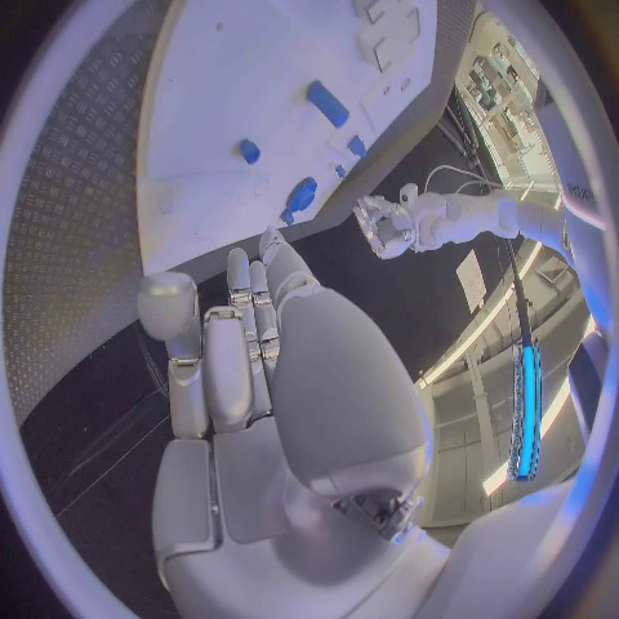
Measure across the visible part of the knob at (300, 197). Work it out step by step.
True span ≈ 6.1 cm
Edges: (287, 212), (315, 183)
Span in the image = √((315 - 287)² + (212 - 183)²) = 40 px
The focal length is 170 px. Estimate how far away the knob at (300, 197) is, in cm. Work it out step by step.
Depth = focal length · true span / span in the image = 170 · 6.1 / 40 = 25.9 cm
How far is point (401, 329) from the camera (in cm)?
101.9
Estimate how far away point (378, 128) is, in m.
0.24
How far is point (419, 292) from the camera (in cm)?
95.1
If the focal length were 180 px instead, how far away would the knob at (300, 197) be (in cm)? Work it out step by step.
Depth = focal length · true span / span in the image = 180 · 6.1 / 40 = 27.4 cm
